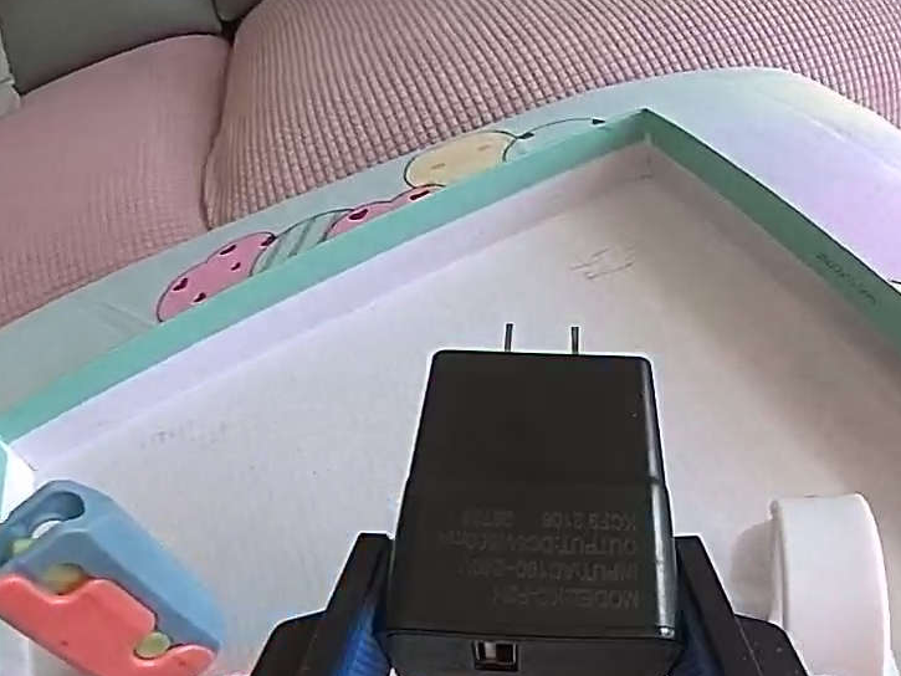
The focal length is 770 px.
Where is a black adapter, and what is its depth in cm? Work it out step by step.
Pixel: (530, 567)
Edges: (399, 518), (671, 527)
Apparent span = sqrt((671 - 399)**2 + (527 - 518)**2) = 272 px
Actual span ~ 3.8 cm
Depth = focal length * actual span / apparent span = 770 * 3.8 / 272 = 10.8 cm
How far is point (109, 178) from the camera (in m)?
0.484
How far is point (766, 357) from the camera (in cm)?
22.6
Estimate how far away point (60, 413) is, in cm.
25.4
